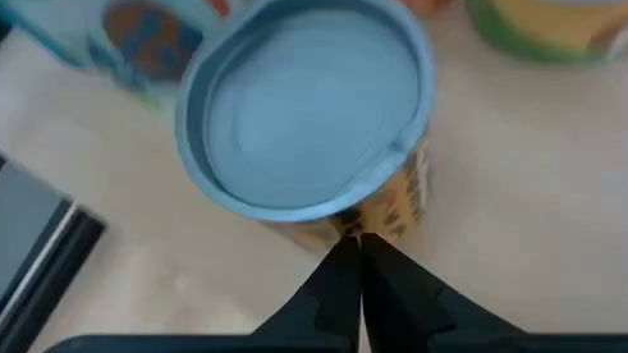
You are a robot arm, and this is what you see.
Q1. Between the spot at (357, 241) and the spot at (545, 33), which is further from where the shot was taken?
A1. the spot at (545, 33)

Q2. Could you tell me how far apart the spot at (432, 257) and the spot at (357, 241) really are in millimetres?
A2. ~43 mm

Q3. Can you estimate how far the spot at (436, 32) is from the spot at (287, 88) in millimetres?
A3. ~88 mm

